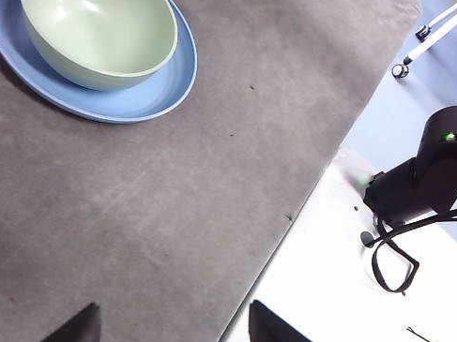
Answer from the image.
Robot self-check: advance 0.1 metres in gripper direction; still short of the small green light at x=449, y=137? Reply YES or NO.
YES.

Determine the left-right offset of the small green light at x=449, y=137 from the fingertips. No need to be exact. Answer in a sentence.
It's 0.25 metres to the right.

